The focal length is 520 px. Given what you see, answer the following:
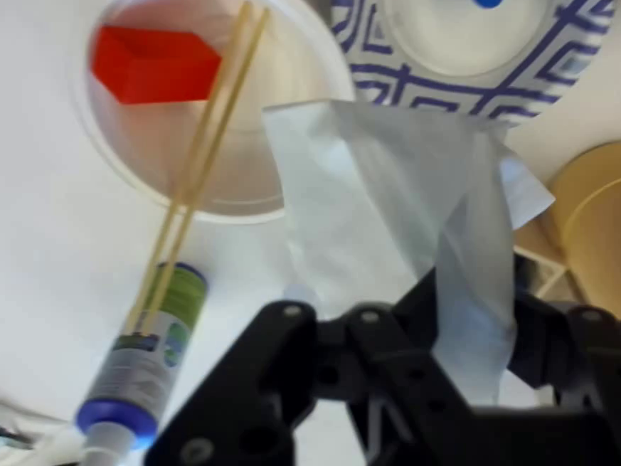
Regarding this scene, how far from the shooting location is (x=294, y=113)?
0.587ft

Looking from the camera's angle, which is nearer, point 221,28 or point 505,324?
point 505,324

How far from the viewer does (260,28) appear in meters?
0.311

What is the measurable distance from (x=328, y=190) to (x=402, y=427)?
10.6 centimetres

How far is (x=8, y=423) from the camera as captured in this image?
597 millimetres

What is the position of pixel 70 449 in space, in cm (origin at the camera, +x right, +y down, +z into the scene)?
(-27.6, 25.1, 63.0)

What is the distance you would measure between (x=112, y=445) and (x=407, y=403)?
0.292 metres

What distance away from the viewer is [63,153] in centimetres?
39.9

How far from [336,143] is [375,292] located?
52 millimetres

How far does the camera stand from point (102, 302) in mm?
488

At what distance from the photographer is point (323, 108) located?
6.85 inches

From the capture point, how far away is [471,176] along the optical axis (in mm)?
153

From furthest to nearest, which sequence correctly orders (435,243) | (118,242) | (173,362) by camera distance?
(118,242) → (173,362) → (435,243)

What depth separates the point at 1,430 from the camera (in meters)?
0.598

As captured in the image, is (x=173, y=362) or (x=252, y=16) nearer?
(x=252, y=16)

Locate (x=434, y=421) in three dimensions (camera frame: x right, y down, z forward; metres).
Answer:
(0.019, 0.029, 0.080)

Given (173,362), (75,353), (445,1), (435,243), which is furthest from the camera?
(75,353)

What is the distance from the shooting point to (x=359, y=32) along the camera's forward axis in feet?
0.973

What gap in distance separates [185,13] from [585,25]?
0.740 feet

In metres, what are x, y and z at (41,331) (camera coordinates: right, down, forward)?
(-0.254, 0.093, 0.520)

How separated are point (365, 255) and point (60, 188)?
322mm

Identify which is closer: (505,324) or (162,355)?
(505,324)

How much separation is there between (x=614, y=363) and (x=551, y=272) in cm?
26.5
